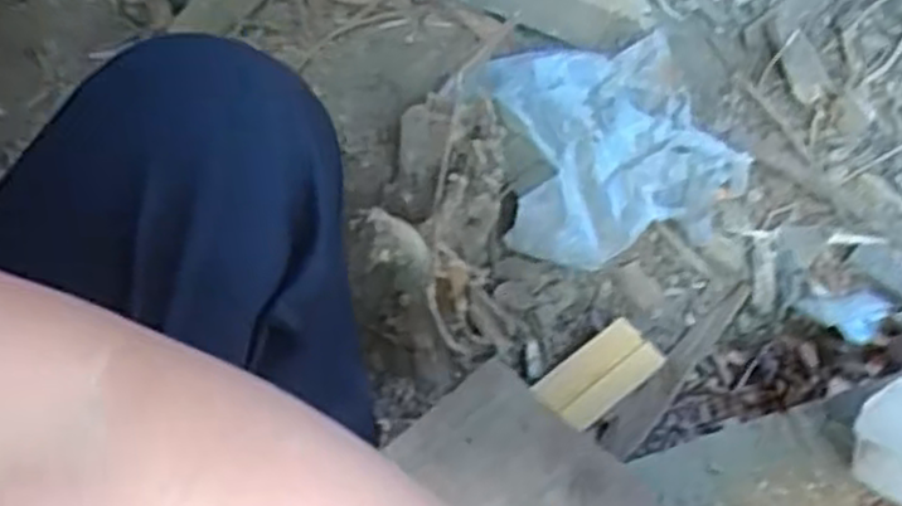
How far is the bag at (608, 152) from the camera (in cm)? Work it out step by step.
Opposite edges: (504, 235), (749, 174)
Physical size ≈ 22.0 cm
Size in pixels = √((749 - 504)² + (235 - 174)²) = 252 px
Focal length ≈ 950 px
Distance = focal length × physical size / size in pixels = 950 × 22.0 / 252 = 82.9 cm
